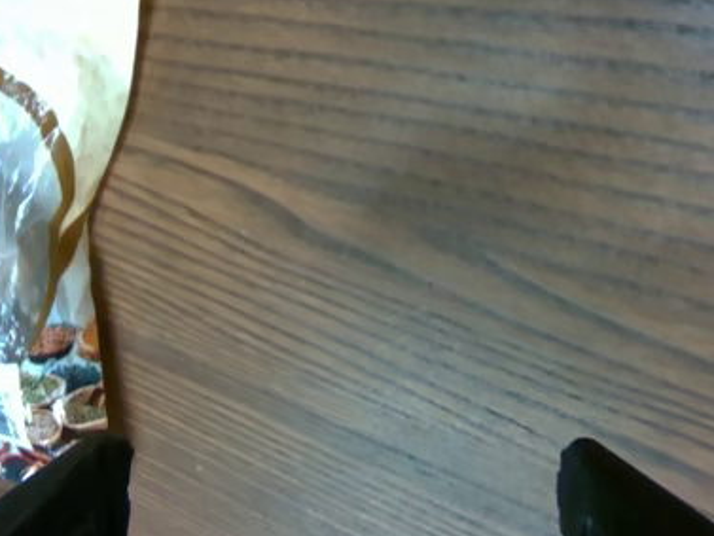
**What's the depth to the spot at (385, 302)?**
7.1 inches

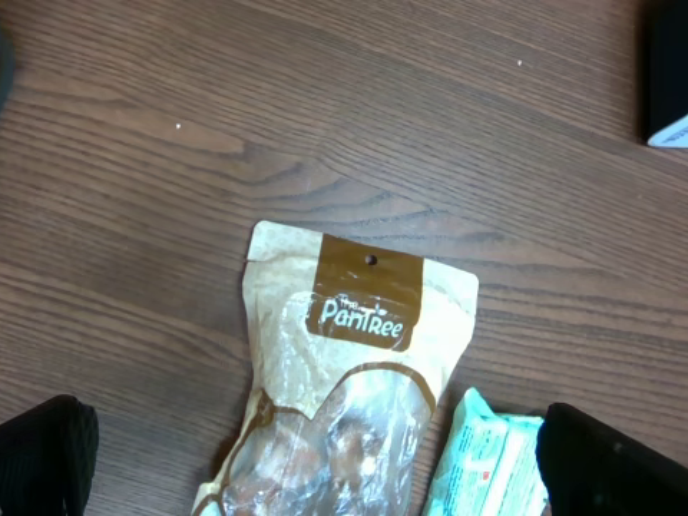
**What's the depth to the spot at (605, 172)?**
13.5 inches

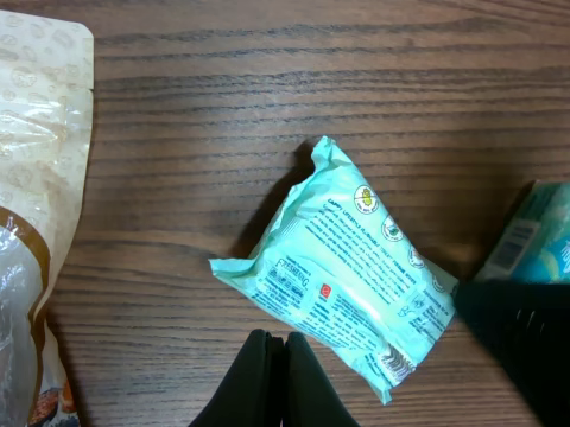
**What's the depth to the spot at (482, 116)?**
8.2 inches

